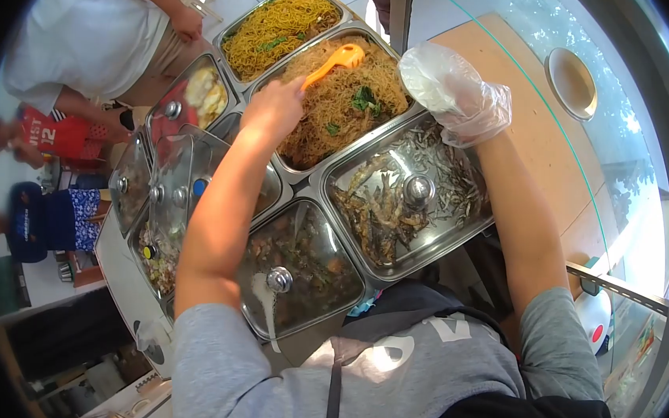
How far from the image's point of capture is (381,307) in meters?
0.443

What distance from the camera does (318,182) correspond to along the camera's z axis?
0.457 m

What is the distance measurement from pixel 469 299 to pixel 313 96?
1242 mm

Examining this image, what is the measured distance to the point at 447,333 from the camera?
0.585 feet

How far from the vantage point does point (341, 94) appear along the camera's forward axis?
0.406 m

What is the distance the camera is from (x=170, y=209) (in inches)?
20.40

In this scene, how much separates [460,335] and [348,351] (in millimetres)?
112

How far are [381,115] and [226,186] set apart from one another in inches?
12.46

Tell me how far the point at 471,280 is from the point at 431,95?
112.8 centimetres

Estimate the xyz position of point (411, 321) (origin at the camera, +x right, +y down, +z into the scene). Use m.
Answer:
(0.075, 0.111, 0.214)

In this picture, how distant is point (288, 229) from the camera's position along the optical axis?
505 mm

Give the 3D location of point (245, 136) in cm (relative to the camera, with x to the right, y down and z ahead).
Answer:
(-11.4, -9.3, 28.8)

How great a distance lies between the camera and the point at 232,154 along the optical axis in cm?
28.2

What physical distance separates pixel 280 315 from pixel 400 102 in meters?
0.515

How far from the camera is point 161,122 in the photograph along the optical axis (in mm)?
555

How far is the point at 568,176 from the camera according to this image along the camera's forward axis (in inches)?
16.07

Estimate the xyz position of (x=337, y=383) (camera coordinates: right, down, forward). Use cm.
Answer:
(0.1, 16.0, 18.1)

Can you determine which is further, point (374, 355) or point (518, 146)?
point (518, 146)

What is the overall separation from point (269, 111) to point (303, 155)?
0.181 m
